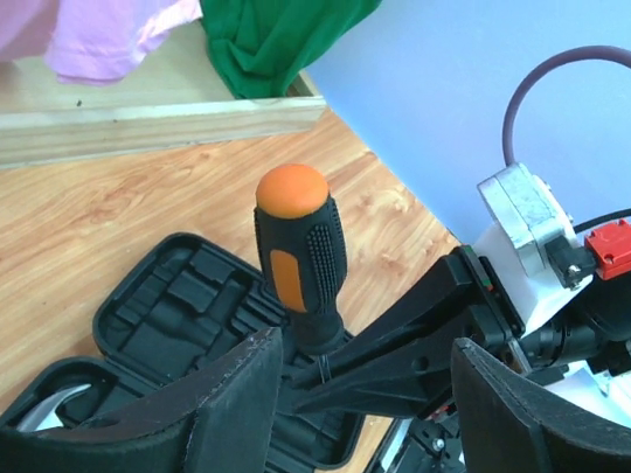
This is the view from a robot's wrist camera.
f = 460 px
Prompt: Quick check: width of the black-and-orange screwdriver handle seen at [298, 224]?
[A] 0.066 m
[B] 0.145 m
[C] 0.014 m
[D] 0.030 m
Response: [D] 0.030 m

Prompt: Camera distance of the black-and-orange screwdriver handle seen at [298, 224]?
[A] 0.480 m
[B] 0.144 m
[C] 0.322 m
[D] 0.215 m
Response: [B] 0.144 m

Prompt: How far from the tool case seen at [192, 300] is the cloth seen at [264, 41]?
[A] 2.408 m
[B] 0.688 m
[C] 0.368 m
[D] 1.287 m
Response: [C] 0.368 m

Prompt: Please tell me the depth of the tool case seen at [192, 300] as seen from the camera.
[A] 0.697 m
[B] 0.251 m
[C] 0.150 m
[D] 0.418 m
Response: [D] 0.418 m

